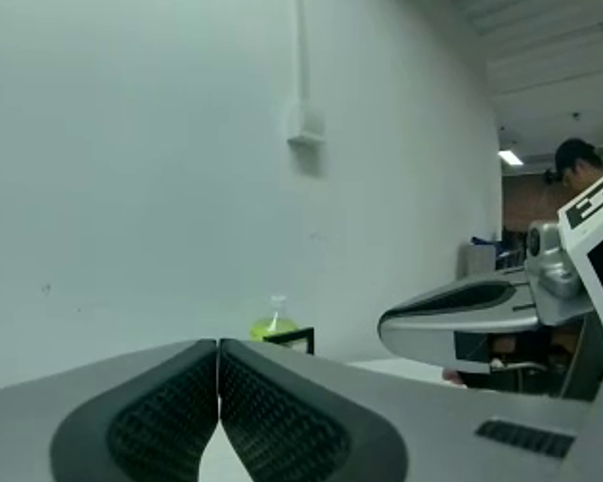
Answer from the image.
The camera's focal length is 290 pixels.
The camera is separated from the bottle at pixel [272, 329] by 55 cm.
Checking the spot at [391, 236] against the spot at [8, 192], the one with less depth is the spot at [8, 192].
The 3D distance between the spot at [131, 186] and the spot at [89, 262] comes to 16 cm.
Out of the spot at [427, 333] and the spot at [33, 48], the one further from the camera is the spot at [33, 48].
The z-distance from the camera to the spot at [131, 186] is 44 cm.
The image puts the spot at [121, 153] at a depth of 43 cm.
The Euclidean distance from the spot at [33, 48] to the bottle at pixel [272, 329] measures 69 cm.
